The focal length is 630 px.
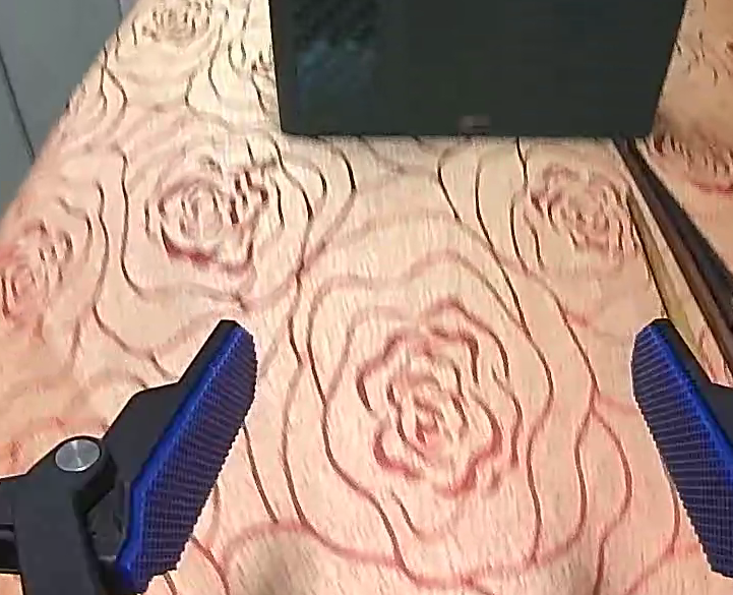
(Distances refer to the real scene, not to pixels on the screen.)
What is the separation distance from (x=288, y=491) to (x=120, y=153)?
0.216 meters

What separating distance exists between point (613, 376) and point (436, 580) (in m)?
0.103

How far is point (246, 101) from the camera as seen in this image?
35.3cm

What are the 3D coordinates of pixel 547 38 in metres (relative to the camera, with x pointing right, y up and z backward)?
(0.087, 0.124, -0.276)

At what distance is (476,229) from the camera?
28.0cm

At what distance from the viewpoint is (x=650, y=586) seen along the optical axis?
0.563ft

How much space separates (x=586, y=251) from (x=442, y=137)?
105 millimetres

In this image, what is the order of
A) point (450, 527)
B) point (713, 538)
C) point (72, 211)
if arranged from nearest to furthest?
point (713, 538) < point (450, 527) < point (72, 211)

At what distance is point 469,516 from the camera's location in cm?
19.4

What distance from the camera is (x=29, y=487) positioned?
7.5 centimetres

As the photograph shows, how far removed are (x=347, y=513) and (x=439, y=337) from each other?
0.261 feet

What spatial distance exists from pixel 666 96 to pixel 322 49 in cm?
22.8

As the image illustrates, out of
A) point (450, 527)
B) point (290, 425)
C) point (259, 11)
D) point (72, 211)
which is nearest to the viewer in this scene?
point (450, 527)

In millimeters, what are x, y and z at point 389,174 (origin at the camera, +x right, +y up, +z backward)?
(11, 61, -307)

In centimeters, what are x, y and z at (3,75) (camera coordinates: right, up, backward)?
(-53.4, 28.6, -75.4)

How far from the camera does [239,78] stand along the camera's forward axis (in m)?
0.371

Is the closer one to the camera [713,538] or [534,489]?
[713,538]

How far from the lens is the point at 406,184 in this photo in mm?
301

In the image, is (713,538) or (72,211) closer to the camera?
(713,538)

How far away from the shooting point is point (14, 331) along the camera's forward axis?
0.242 metres

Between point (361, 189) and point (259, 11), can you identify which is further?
point (259, 11)

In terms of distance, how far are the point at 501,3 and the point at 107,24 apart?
3.489ft

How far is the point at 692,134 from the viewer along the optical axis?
12.93 inches
